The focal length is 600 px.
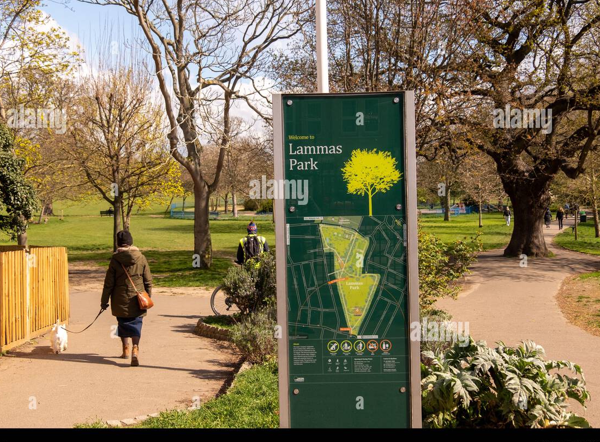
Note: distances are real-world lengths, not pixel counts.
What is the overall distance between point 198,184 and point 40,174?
7677 millimetres

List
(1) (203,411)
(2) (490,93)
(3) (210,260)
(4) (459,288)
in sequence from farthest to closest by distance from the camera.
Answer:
(3) (210,260), (2) (490,93), (4) (459,288), (1) (203,411)

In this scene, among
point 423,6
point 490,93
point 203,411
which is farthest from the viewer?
point 490,93

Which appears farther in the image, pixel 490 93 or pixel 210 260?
pixel 210 260

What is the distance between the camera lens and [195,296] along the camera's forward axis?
17468 millimetres

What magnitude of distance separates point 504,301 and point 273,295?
7409mm

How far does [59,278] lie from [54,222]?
187ft

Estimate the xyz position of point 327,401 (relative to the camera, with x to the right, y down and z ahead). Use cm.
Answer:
(22, 142, 473)

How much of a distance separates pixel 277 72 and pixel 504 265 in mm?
11391

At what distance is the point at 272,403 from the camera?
666 cm

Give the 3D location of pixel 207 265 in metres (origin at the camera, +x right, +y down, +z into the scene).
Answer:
(-3.87, 1.84, 24.69)

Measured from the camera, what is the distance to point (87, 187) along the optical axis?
1164 inches

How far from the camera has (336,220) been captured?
4721 millimetres

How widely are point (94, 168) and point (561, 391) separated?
2297 centimetres

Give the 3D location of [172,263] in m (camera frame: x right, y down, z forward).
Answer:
(-5.79, 1.93, 26.94)

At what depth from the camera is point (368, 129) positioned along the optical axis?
185 inches

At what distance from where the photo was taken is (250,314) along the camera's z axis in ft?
35.2

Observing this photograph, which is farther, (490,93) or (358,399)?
(490,93)

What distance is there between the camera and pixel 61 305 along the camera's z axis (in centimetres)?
1211

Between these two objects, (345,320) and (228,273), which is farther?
(228,273)

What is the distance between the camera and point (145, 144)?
26.0 meters

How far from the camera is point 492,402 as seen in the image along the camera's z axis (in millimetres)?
5162
